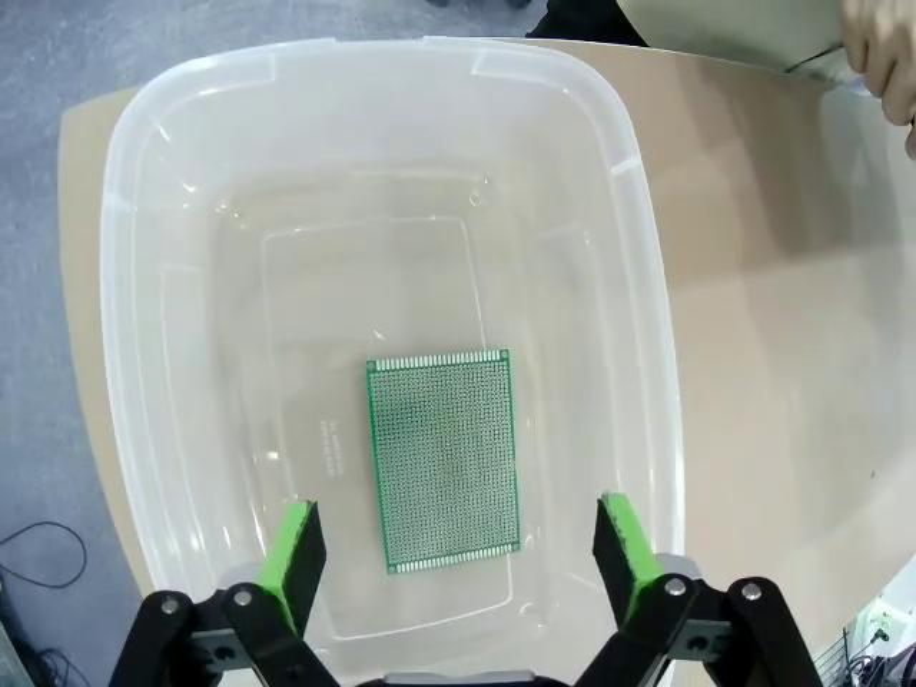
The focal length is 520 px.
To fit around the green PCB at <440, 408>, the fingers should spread 7.8 centimetres.
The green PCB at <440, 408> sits 27.5 centimetres from the camera.
